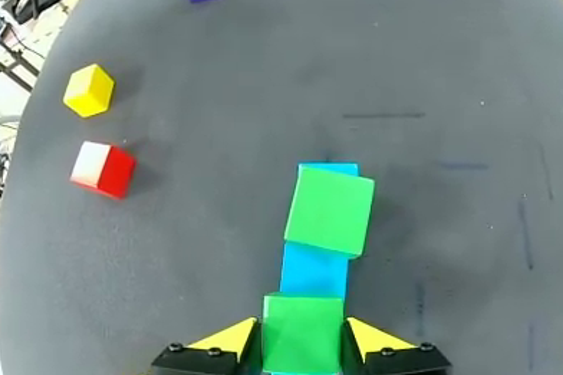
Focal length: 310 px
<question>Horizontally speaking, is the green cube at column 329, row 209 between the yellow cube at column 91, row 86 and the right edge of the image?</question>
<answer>yes</answer>
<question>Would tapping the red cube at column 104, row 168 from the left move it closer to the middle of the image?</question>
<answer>yes</answer>
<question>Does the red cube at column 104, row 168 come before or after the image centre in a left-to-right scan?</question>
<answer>before</answer>
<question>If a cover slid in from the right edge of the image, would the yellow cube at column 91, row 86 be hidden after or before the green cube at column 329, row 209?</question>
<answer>after</answer>
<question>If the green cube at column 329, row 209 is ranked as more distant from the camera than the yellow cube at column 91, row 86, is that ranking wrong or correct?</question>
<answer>wrong</answer>
